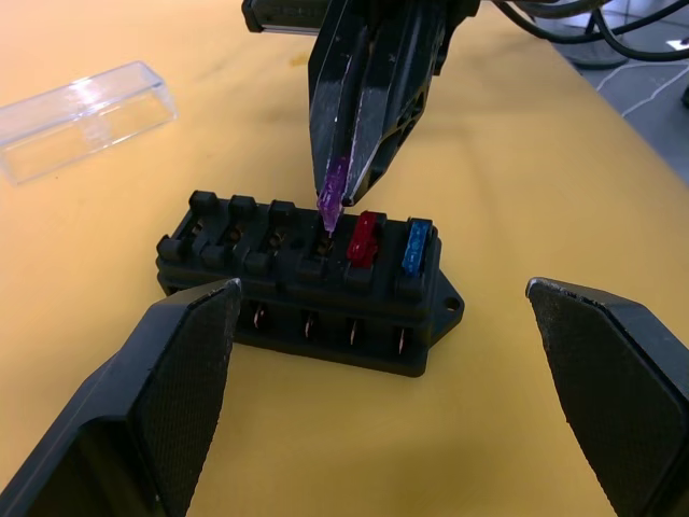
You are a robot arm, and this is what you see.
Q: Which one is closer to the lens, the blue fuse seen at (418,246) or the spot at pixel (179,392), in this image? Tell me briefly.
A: The closer one is the spot at pixel (179,392).
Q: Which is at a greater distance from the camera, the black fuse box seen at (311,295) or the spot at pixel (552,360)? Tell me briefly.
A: It's the black fuse box seen at (311,295).
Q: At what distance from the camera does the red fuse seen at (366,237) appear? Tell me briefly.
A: The red fuse seen at (366,237) sits about 131 mm away.
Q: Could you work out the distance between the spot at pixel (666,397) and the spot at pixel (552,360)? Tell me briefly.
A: I'd say 34 mm.
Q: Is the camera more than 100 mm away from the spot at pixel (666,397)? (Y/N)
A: N
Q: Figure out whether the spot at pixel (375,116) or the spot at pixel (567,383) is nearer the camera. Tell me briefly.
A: It's the spot at pixel (567,383).
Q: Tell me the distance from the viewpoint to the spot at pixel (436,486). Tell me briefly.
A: 105 mm.
